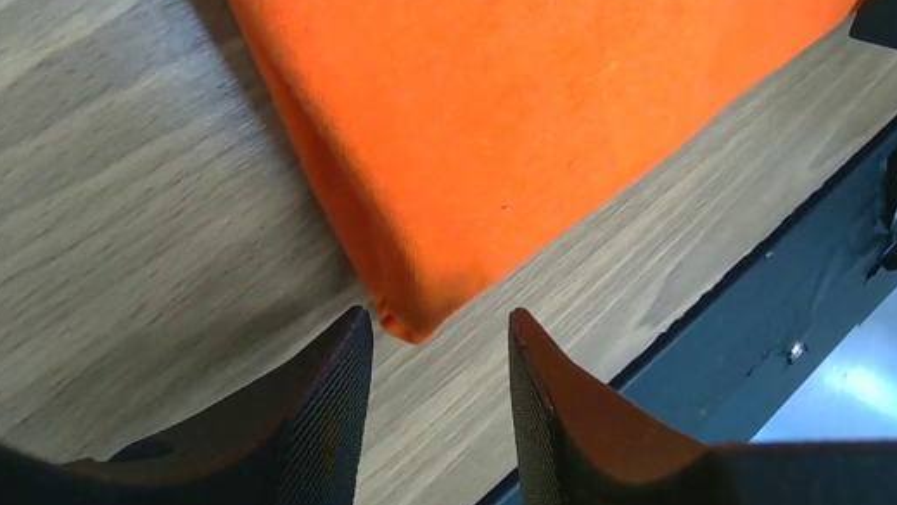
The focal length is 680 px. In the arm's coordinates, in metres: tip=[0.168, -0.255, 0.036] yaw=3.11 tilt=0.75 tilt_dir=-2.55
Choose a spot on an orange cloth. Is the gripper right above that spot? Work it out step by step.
Orange cloth: pixel (496, 9)
Where the gripper would land: (419, 308)
Error right in the picture ≈ 0.022 m
Error up in the picture ≈ 0.063 m
Picture right, in the arm's axes = (cos(yaw), sin(yaw)) = (cos(3.11), sin(3.11)) = (-1.000, 0.032)
Picture up, in the arm's axes = (-sin(yaw), cos(yaw)) = (-0.032, -1.000)
Move = error right · picture right + error up · picture up = 0.022 · (-1.000, 0.032) + 0.063 · (-0.032, -1.000) = (-0.024, -0.062) m
Target = tip + move = (0.168, -0.255) + (-0.024, -0.062) = (0.144, -0.317) m
Length of the move = √((-0.024)² + (-0.062)²) = 0.066 m
Lined up (within 0.02 m)? 0.066 ≥ 0.02, so no
